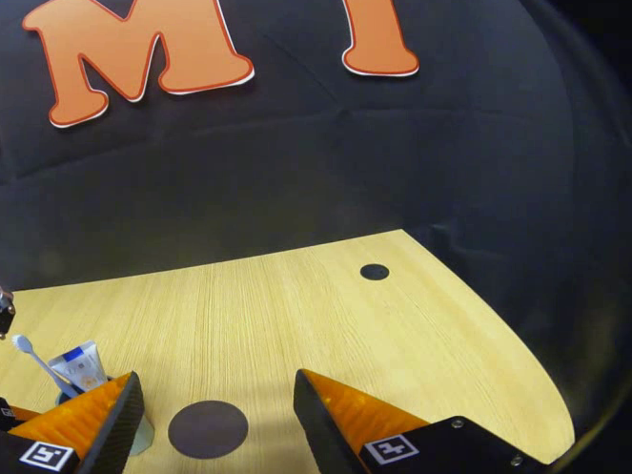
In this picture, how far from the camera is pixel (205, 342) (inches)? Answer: 16.1 inches.
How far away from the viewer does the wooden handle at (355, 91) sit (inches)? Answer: Not in this picture.
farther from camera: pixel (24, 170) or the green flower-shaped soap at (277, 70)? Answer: Not in frame.
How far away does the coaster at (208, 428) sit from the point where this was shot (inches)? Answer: 10.7 inches.
